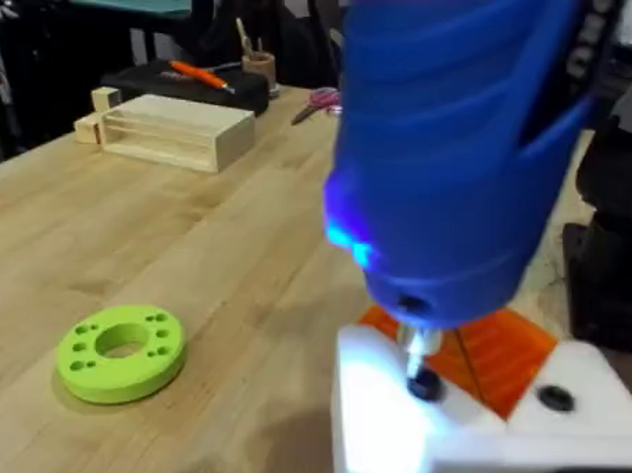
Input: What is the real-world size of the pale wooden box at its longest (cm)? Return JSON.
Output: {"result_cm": 20.8}
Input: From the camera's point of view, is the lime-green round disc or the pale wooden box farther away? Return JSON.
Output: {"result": "pale wooden box"}
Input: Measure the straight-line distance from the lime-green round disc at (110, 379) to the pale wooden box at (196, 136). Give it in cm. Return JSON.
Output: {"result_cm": 39.8}
